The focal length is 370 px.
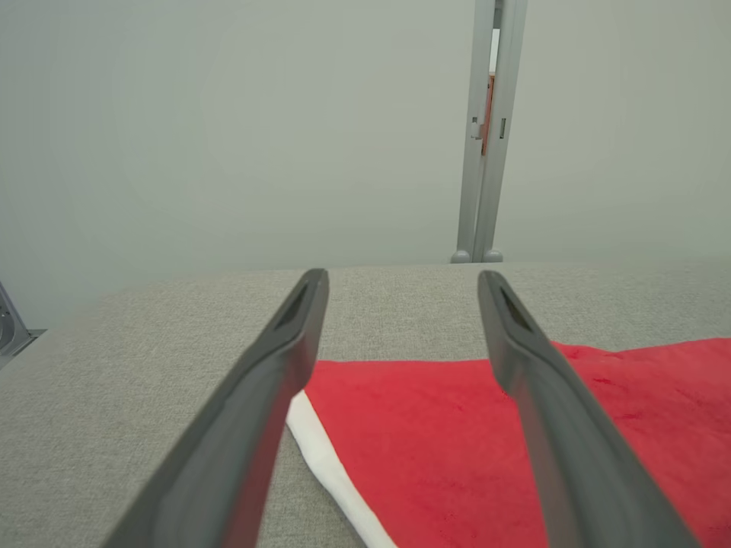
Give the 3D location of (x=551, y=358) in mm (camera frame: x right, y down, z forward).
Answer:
(39, 18, 76)

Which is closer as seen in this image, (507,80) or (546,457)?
(546,457)

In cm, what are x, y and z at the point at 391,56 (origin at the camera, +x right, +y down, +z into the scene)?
(4.3, -35.5, 58.9)

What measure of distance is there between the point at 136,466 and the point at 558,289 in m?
0.387

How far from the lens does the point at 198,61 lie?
0.598 m

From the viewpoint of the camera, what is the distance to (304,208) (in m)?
0.722

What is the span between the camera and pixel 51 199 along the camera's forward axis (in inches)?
28.18

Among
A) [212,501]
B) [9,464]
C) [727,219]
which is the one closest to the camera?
[212,501]

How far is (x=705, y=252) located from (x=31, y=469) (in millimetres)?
1103

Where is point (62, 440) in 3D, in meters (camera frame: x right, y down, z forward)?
(-0.205, 0.112, 0.259)

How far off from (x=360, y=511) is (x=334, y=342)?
0.150 m

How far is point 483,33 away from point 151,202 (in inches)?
26.11

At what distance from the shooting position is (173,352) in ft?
1.078

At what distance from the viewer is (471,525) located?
6.96 inches

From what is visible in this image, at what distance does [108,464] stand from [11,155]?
2.384 ft

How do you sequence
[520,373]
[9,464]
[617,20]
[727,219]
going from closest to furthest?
1. [520,373]
2. [9,464]
3. [617,20]
4. [727,219]

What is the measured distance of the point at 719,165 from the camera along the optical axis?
0.661 m

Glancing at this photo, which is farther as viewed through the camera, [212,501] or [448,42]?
[448,42]

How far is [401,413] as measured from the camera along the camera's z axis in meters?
0.230

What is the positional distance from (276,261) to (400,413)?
0.596 meters

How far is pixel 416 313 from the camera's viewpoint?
1.154 feet

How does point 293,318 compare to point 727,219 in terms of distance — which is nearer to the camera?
point 293,318

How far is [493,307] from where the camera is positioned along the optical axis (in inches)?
3.64
